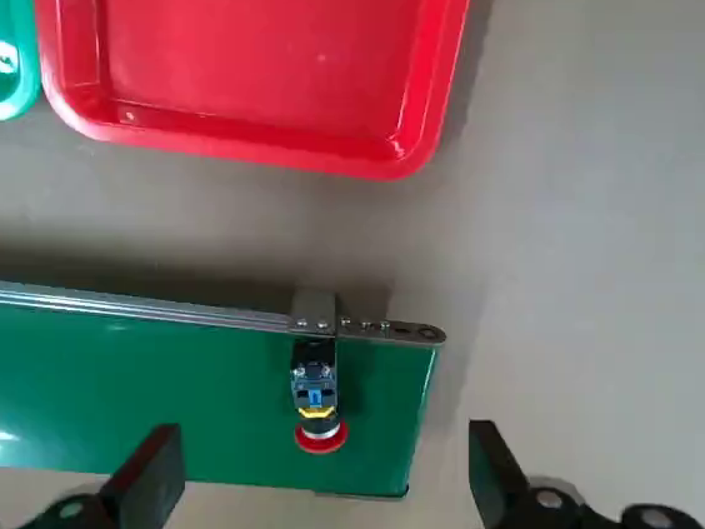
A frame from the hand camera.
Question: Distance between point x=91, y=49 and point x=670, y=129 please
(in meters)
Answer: around 0.421 meters

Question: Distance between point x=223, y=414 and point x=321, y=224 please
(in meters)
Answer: around 0.165 meters

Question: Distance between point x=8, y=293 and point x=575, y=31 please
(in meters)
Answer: around 0.436 meters

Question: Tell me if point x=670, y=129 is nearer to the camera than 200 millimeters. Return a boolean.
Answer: false

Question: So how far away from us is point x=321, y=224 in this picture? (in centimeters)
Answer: around 38.5 centimeters

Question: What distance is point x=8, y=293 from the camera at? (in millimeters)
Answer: around 336 millimeters

